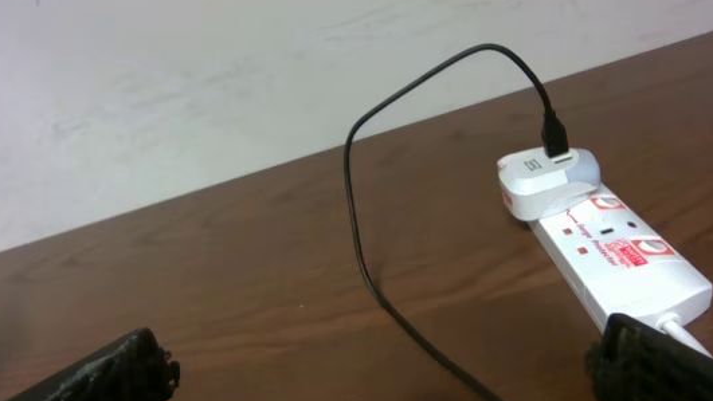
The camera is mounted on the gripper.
Give the distance from the end effector fingertips to the socket located at (622, 251). Round it.
Answer:
I estimate 0.24 m.
is the white adapter located at (548, 181) more right than the gripper fingers
(yes/no)
Answer:
yes
In the direction the fingers point, how far is the white adapter located at (548, 181) ahead of the jaws? Round it.
Answer:
0.22 m ahead.
